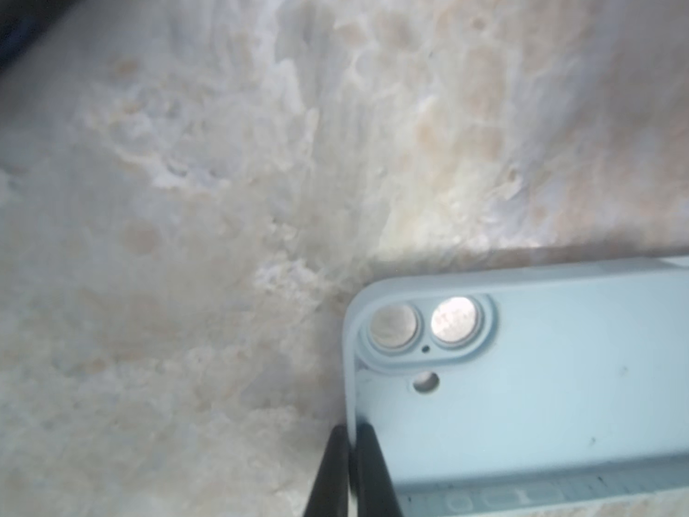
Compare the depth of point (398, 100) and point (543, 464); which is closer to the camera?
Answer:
Point (398, 100)
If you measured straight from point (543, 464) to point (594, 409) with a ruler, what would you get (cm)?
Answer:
Around 2.4cm
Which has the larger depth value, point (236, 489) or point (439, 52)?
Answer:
Point (236, 489)
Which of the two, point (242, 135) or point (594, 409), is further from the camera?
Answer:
Point (594, 409)
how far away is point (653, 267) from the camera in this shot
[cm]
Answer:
Around 8.4cm
